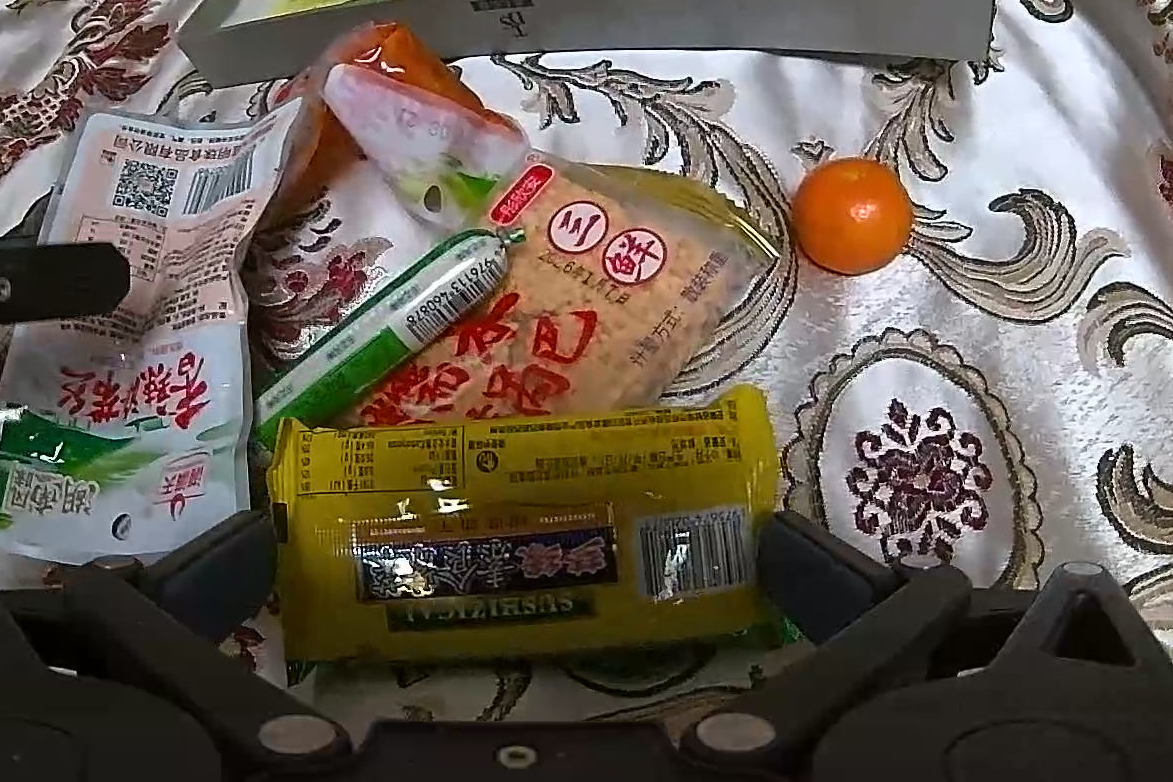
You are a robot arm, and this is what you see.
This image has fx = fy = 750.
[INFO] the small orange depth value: 0.184 meters
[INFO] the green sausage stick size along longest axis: 0.085 meters
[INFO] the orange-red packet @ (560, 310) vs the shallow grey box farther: the shallow grey box
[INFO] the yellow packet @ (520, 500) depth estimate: 0.148 meters
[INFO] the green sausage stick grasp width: 0.019 meters
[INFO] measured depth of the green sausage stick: 0.190 meters
